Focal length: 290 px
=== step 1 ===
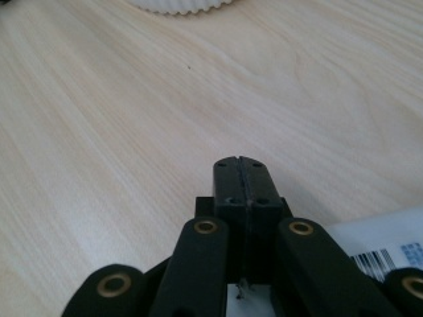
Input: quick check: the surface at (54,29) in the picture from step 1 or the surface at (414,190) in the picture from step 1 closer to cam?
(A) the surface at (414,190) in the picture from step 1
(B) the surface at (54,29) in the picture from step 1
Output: A
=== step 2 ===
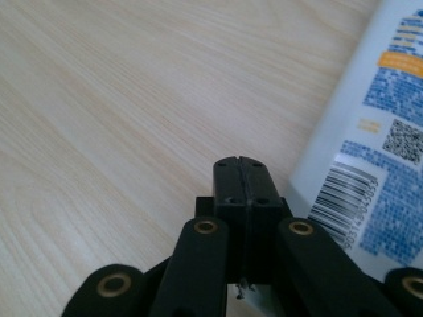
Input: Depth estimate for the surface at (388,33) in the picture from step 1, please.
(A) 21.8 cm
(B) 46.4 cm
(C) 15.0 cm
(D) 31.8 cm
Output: C
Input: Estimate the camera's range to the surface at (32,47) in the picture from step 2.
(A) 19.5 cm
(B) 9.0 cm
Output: A
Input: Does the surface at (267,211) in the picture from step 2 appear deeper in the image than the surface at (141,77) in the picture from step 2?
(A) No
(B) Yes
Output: A
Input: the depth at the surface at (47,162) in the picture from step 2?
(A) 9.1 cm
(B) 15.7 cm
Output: B
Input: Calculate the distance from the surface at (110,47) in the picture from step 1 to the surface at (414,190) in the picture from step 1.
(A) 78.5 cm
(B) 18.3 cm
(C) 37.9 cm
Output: B
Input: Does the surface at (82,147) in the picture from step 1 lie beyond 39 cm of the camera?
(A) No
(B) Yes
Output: A
